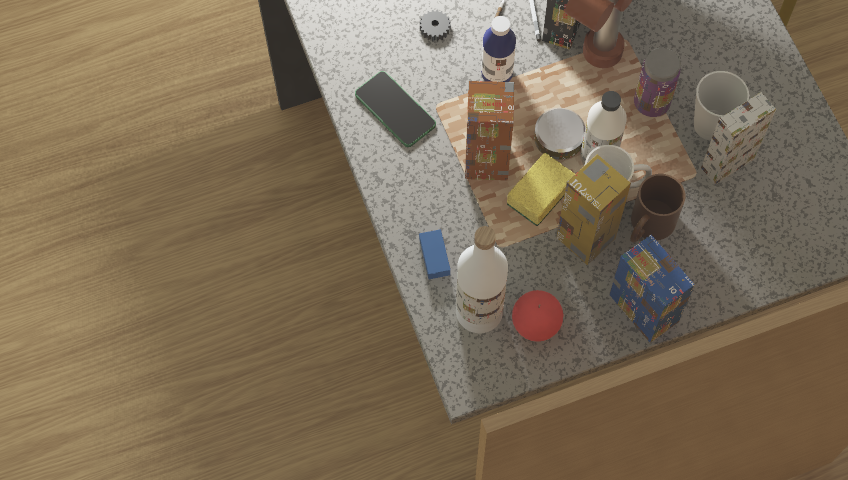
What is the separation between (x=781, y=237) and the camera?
2.407 metres

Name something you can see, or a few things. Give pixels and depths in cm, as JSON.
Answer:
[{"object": "gear", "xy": [435, 30], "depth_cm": 255.3}]

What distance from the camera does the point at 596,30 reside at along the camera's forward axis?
2.301 m

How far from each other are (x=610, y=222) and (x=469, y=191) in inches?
10.60

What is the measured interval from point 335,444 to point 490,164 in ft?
3.157

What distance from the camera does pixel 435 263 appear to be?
7.772 ft

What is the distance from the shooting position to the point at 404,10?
101.93 inches

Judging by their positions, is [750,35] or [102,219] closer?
[750,35]

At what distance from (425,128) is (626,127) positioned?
0.342 m

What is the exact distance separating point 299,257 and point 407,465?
540 millimetres

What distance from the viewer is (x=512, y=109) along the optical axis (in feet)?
7.458

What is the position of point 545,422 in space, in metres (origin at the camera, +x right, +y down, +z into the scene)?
(0.160, 0.241, 1.926)

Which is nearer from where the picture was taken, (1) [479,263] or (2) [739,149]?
(1) [479,263]

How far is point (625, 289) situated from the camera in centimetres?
228.8

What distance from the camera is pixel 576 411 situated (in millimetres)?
1934

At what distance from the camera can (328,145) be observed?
340.9 centimetres

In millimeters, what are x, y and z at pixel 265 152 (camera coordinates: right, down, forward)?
(-369, -204, 3403)
